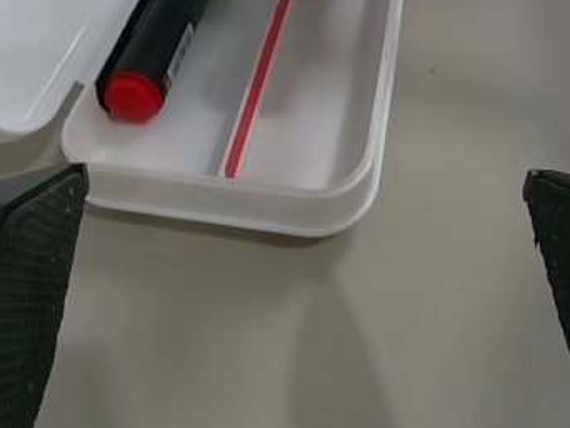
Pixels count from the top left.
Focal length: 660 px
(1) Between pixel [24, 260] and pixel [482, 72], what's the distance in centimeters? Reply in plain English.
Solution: Somewhere around 16.4 cm.
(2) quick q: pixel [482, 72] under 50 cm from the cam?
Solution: Yes
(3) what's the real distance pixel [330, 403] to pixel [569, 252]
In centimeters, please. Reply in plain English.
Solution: It's about 7.2 cm.
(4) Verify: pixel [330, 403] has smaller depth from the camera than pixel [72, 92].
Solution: Yes
